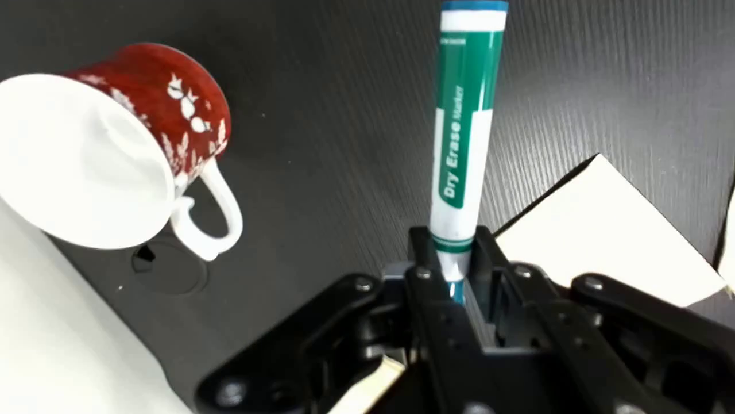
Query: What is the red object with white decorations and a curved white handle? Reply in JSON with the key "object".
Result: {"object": "mug"}
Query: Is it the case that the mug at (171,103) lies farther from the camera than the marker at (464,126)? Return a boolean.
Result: true
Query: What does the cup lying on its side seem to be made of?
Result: It seems to be made of glazed ceramic.
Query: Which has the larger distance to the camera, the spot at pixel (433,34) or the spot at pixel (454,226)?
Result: the spot at pixel (433,34)
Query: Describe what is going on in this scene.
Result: A black gripper is holding a green and white dry erase marker over a dark, grained surface. A red and white mug lies on its side at the left, and there are pale, flat-looking objects around the edges of the view.
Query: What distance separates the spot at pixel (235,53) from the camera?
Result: 25.6 cm
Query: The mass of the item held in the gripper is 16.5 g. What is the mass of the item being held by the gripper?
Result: 16.5 g
